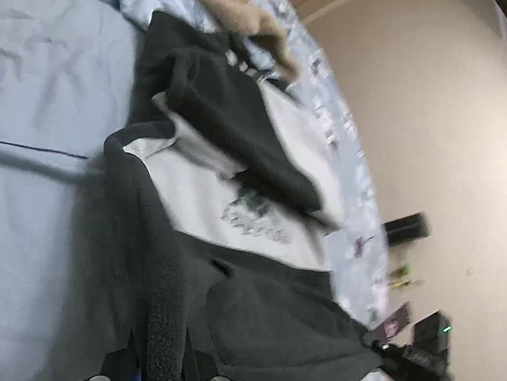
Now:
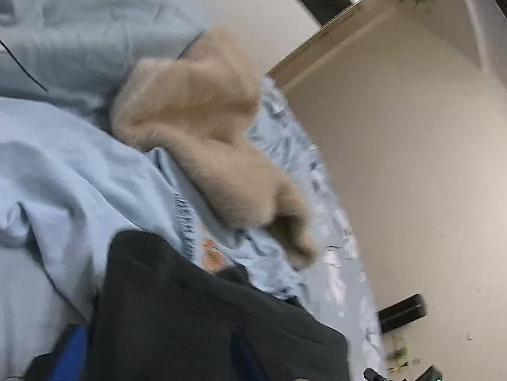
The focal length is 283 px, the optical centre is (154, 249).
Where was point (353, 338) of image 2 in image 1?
[343, 175]
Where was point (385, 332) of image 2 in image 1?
[388, 245]
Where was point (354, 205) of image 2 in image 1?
[368, 126]
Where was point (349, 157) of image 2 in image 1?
[368, 83]
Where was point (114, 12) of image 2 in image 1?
out of view
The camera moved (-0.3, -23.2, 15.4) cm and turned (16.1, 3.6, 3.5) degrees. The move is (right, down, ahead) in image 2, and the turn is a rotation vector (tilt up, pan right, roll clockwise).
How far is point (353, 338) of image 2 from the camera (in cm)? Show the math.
Match in image 1: (343, 175)
Lens distortion: too large to triangulate
Estimated depth ≈ 47.7 cm
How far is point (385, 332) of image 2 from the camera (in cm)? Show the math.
Match in image 1: (388, 245)
Lens distortion: too large to triangulate
Estimated depth ≈ 124.9 cm
